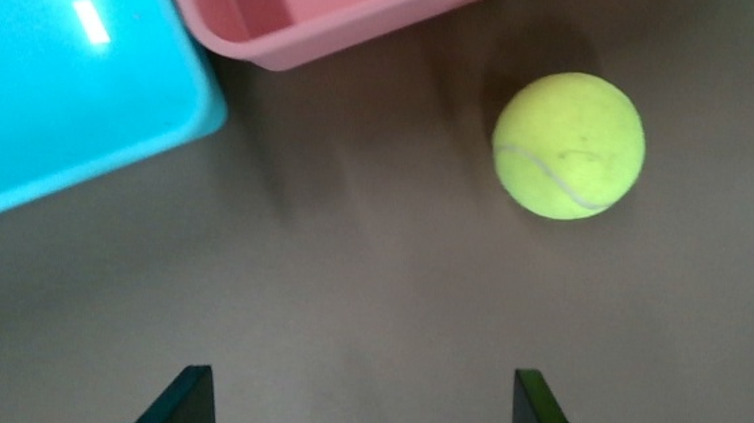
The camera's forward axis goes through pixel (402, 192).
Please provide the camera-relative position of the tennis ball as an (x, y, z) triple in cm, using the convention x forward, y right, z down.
(21.5, 6.8, -2.3)
